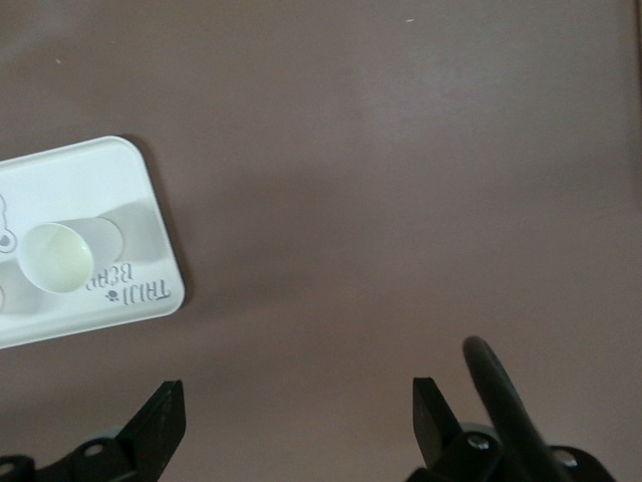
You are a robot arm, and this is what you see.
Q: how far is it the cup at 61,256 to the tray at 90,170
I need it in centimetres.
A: 10.3
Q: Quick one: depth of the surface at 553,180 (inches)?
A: 17.4
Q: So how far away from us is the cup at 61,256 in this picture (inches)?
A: 16.8
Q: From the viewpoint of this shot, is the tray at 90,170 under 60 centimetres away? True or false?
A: true
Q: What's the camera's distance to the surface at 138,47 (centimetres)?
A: 41.7
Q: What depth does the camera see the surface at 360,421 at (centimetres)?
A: 52.5
